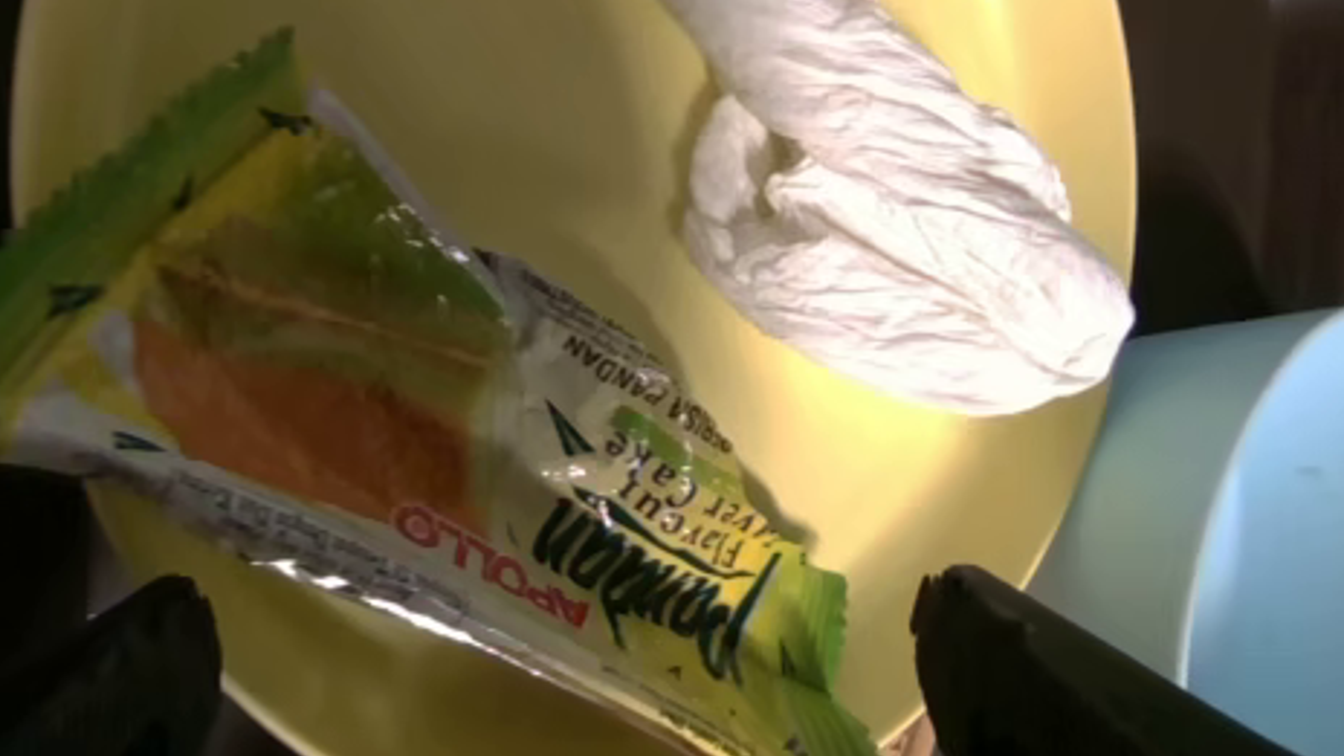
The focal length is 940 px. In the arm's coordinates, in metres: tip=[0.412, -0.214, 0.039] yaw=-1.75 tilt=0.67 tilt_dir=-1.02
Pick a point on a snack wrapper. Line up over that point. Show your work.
Snack wrapper: at (233, 343)
Going straight down, the gripper lands at: (474, 571)
Gap right in the picture ~ -0.026 m
Gap up in the picture ~ 0.027 m
Picture right, in the arm's axes = (cos(yaw), sin(yaw)) = (cos(-1.75), sin(-1.75)) = (-0.178, -0.984)
Picture up, in the arm's axes = (-sin(yaw), cos(yaw)) = (0.984, -0.178)
Move = gap right * picture right + gap up * picture up = -0.026 * (-0.178, -0.984) + 0.027 * (0.984, -0.178) = (0.031, 0.021) m
Goal = tip + move = (0.412, -0.214) + (0.031, 0.021) = (0.443, -0.193) m
Distance to move = sqrt(0.031**2 + 0.021**2) = 0.037 m
Lined up before the move (within 0.02 m)? 0.037 >= 0.02, so no
